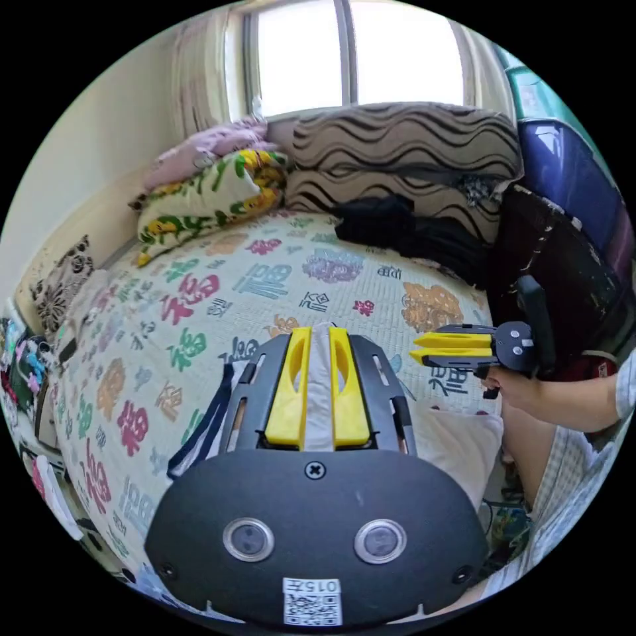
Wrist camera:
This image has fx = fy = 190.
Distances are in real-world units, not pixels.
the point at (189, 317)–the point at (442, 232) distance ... 28.1 inches
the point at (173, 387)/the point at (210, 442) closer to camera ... the point at (210, 442)
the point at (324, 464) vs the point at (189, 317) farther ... the point at (189, 317)
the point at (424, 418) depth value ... 9.6 inches
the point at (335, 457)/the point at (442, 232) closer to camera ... the point at (335, 457)
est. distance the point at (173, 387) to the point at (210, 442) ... 5.6 inches
